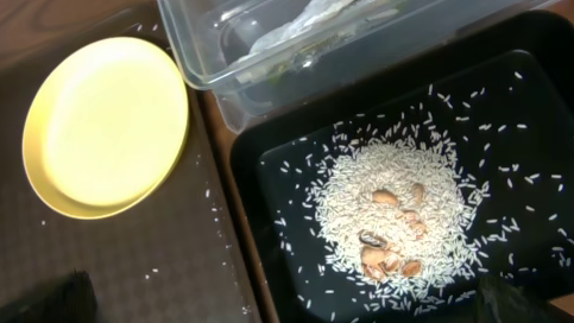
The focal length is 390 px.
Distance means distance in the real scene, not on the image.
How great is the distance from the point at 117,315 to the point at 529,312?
34.8 cm

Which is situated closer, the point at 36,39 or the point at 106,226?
the point at 106,226

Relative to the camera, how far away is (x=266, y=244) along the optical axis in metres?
0.312

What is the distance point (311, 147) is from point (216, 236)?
0.114 m

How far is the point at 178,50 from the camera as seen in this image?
0.888ft

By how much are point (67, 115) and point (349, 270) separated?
12.75 inches

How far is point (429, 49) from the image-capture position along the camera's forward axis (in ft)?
1.087

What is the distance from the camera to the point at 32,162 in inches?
14.97

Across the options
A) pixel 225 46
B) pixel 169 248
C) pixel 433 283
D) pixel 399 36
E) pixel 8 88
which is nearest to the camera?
pixel 433 283

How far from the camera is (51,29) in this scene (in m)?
0.442

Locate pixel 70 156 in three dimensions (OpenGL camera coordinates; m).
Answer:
(-0.220, 0.006, -0.386)

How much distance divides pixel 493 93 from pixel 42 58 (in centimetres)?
45.9

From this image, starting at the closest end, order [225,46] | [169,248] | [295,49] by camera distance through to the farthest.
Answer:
[295,49], [169,248], [225,46]

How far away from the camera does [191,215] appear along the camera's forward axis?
34.5 cm

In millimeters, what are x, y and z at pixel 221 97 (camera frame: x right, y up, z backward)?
(-61, 60, -361)

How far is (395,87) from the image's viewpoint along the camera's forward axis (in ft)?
1.054

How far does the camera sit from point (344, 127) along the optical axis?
1.093 feet

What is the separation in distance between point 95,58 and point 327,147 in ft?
0.856

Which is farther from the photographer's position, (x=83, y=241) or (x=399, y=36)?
(x=83, y=241)

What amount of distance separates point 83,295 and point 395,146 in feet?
0.887

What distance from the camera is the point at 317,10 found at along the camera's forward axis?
321mm

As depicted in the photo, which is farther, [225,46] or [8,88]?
[8,88]

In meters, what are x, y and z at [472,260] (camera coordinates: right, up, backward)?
(0.137, -0.073, -0.286)
